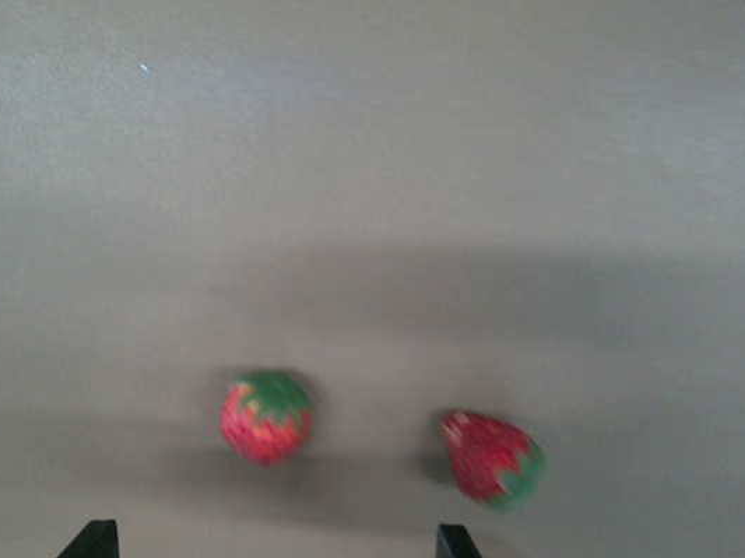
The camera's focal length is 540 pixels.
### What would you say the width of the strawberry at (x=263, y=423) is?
3.0 centimetres

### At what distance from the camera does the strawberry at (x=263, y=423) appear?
18.2 centimetres

